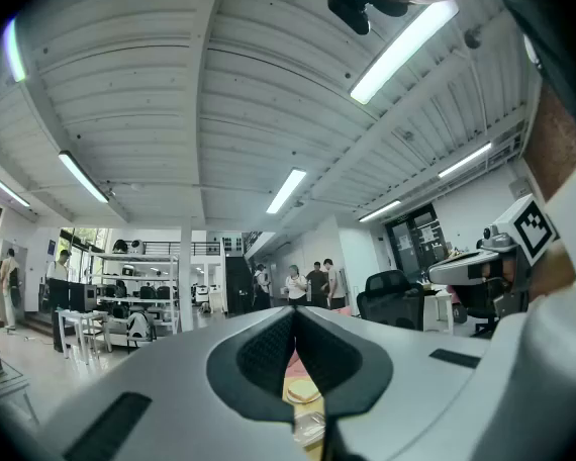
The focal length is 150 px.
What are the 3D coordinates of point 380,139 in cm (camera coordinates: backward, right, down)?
(-164.4, 121.3, -121.2)

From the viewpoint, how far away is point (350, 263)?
3.580m

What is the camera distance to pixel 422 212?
151.37 inches

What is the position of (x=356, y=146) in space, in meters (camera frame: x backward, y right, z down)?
(-1.873, 0.954, -1.192)

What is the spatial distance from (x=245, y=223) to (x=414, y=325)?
12.331 feet

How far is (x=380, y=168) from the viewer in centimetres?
242.3

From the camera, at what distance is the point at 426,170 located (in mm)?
2406

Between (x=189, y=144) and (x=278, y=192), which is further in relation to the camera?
(x=278, y=192)

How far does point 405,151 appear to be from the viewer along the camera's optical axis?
198.2 cm

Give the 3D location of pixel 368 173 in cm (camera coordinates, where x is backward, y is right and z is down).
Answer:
(-256.5, 150.6, -107.8)

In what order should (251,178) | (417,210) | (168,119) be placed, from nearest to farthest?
(168,119) → (251,178) → (417,210)

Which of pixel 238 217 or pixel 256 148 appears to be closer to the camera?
pixel 256 148

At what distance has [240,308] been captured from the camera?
4562mm

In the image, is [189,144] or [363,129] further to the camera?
[363,129]

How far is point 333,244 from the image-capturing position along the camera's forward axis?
3.872 meters

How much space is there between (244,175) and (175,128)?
1197mm

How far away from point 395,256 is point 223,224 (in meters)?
5.413

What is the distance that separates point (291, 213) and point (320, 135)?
2034 mm

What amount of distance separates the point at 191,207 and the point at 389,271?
11.475 ft

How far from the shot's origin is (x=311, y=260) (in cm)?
451.1

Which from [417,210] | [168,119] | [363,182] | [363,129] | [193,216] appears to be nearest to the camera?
[168,119]

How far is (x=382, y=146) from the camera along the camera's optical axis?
191.1cm

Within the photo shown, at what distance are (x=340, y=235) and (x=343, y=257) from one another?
0.572m
